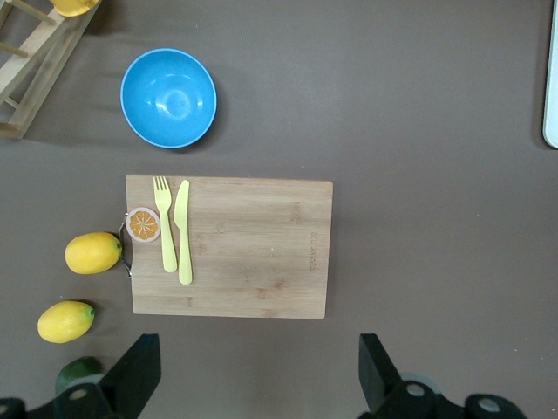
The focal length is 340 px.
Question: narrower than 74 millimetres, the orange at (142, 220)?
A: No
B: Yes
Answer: B: Yes

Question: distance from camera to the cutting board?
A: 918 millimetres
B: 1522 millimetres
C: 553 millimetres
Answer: C: 553 millimetres

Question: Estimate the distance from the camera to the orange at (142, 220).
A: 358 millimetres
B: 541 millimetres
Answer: B: 541 millimetres

